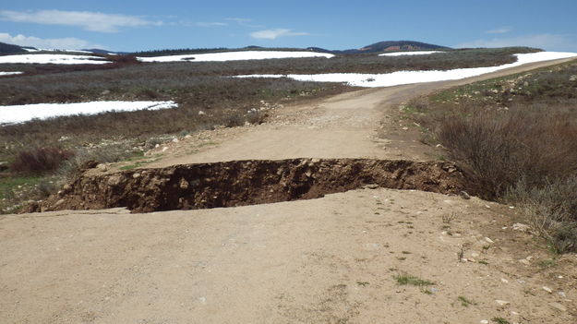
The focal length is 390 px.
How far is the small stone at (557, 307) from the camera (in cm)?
352.9
